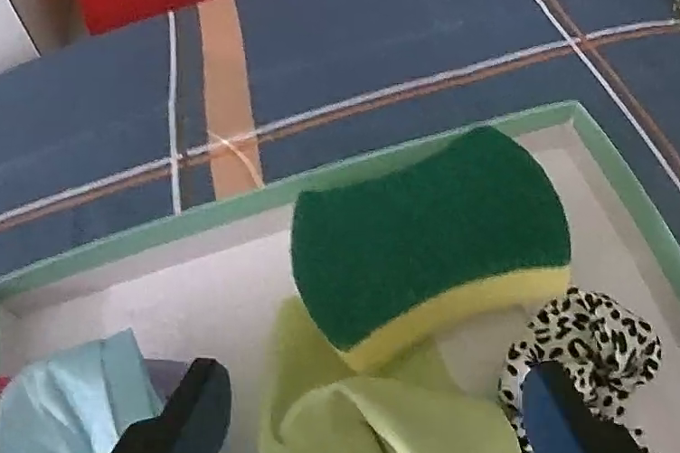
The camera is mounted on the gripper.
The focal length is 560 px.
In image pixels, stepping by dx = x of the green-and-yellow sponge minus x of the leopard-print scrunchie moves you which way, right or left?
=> Left.
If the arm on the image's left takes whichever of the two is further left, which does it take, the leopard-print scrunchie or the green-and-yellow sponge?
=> The green-and-yellow sponge.
